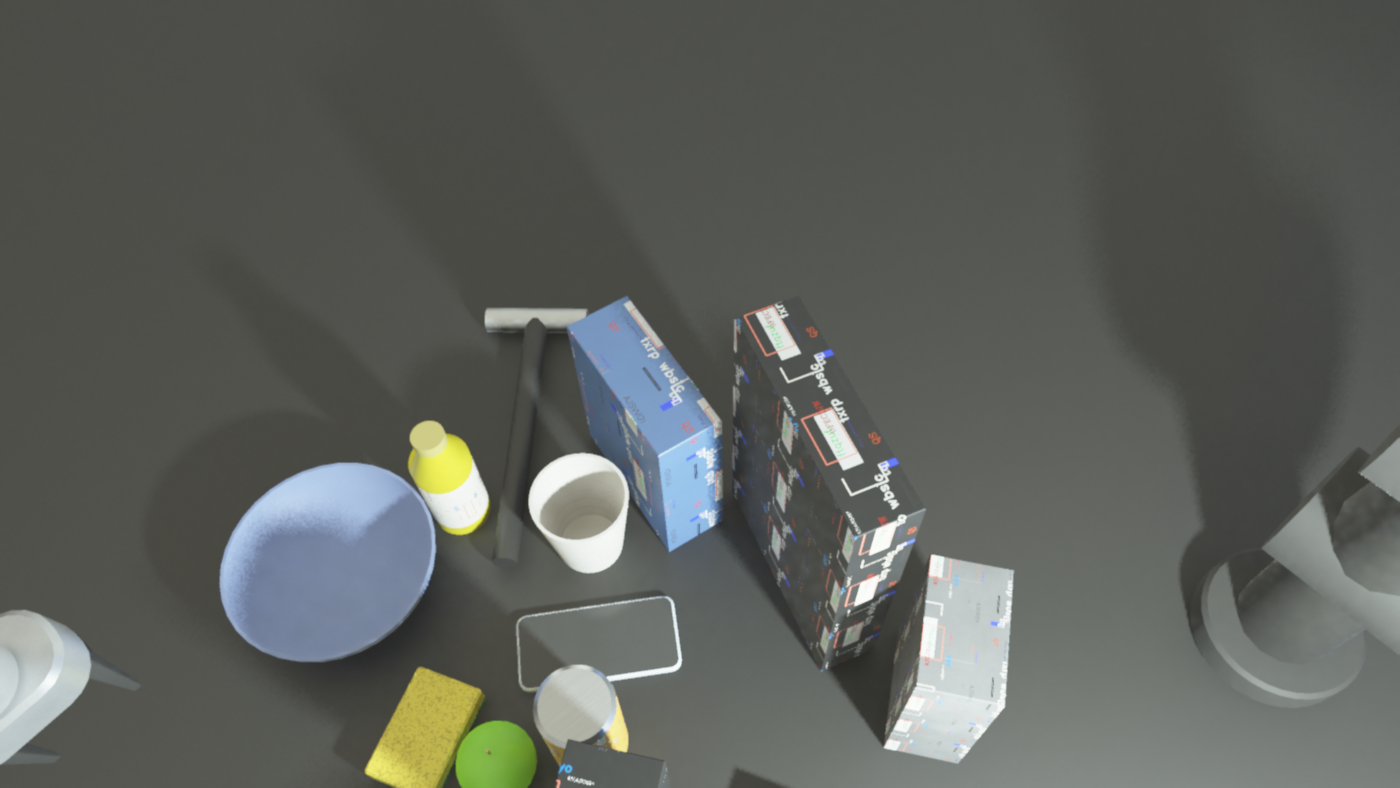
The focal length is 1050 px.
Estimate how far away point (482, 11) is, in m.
1.45
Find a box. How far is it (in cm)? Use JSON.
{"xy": [650, 421], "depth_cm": 87.4}
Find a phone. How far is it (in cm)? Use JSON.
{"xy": [600, 640], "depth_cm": 96.8}
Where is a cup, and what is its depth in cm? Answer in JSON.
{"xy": [581, 510], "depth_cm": 103.2}
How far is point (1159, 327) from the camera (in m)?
1.15
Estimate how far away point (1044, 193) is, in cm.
125.7
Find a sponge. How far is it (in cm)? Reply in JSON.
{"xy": [426, 732], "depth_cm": 91.0}
